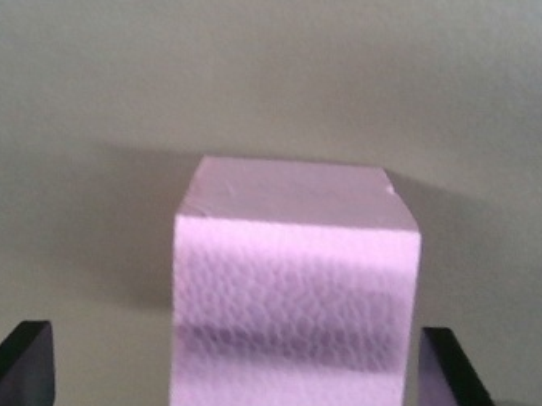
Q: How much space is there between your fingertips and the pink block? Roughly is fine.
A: 4 cm
